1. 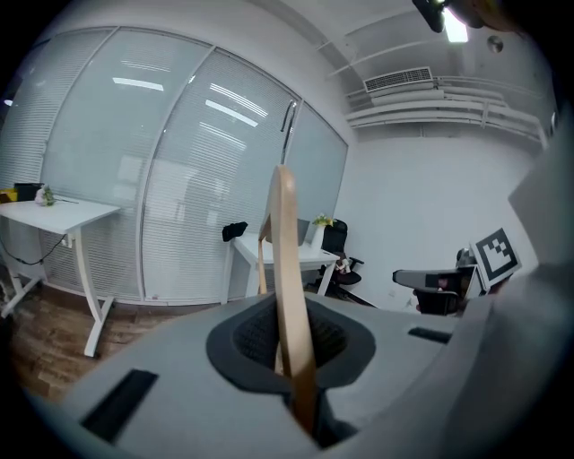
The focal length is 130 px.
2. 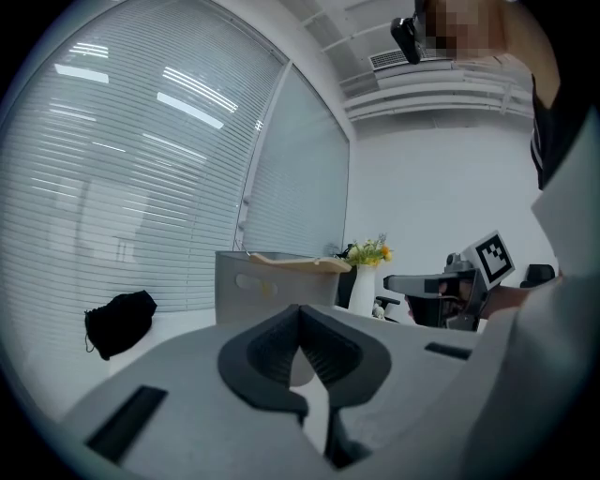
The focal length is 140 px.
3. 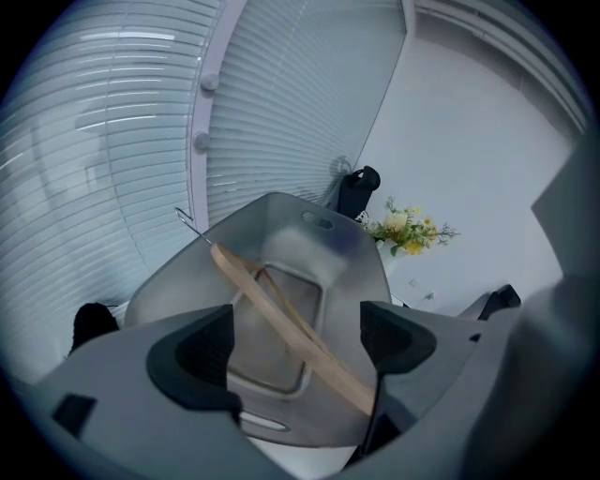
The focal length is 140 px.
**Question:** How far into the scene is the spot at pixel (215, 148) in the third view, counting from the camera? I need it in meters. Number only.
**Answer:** 0.25

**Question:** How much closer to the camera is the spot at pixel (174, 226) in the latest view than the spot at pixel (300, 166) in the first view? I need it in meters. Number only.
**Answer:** 1.17

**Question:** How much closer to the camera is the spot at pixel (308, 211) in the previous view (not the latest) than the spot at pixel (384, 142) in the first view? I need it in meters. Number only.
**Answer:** 0.80

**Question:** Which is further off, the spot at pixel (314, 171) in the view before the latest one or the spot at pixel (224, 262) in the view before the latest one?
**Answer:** spot at pixel (314, 171) in the view before the latest one

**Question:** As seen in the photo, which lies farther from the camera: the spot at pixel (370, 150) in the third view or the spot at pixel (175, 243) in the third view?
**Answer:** spot at pixel (370, 150) in the third view

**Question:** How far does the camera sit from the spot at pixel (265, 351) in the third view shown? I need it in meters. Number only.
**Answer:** 0.26

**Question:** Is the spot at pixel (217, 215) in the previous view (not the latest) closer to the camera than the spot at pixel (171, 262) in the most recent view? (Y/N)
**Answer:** N

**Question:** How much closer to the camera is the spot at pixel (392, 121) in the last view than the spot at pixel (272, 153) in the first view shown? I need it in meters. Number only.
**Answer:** 0.44

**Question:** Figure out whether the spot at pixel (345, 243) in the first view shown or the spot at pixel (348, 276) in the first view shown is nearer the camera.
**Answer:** spot at pixel (348, 276) in the first view shown

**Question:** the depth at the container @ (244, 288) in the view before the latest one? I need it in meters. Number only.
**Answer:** 0.23

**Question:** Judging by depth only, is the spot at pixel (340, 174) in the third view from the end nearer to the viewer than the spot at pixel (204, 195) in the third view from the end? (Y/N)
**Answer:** N

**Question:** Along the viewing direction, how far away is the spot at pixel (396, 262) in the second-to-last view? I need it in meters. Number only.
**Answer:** 1.24

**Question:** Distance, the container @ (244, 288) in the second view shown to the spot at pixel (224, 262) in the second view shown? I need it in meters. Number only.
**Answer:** 0.06

